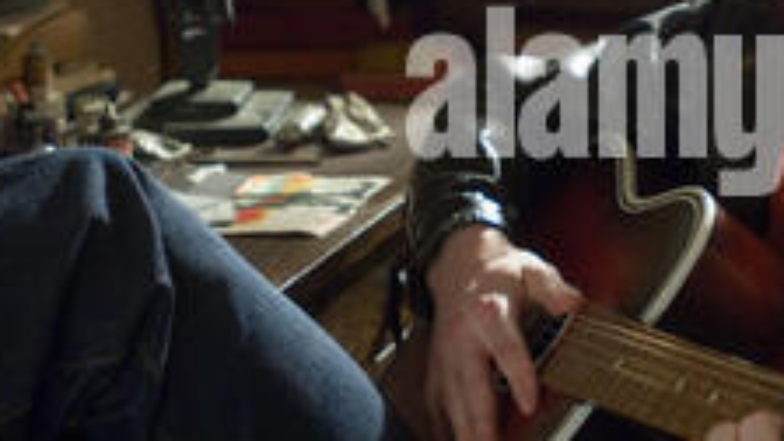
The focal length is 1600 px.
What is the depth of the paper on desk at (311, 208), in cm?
172.9
